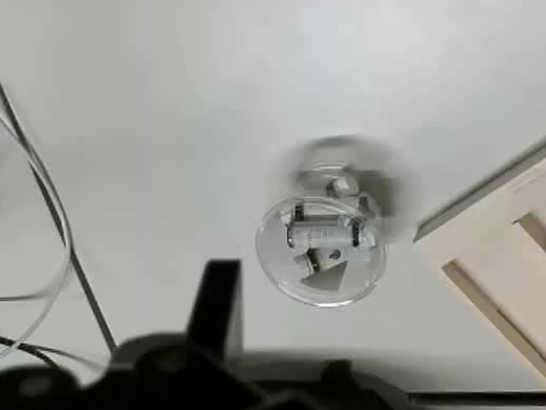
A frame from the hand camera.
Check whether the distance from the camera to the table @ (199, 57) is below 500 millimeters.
no
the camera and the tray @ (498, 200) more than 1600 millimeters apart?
no
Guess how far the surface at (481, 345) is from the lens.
Looks like 779 millimeters.
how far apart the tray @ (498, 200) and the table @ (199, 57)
I'd say 293 millimeters.
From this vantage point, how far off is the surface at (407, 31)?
The surface at (407, 31) sits about 630 millimeters away.
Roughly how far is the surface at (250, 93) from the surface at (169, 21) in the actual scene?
They're about 95 millimeters apart.
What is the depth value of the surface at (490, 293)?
Depth: 736 millimeters.
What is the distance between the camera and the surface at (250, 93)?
Roughly 699 millimeters from the viewpoint.
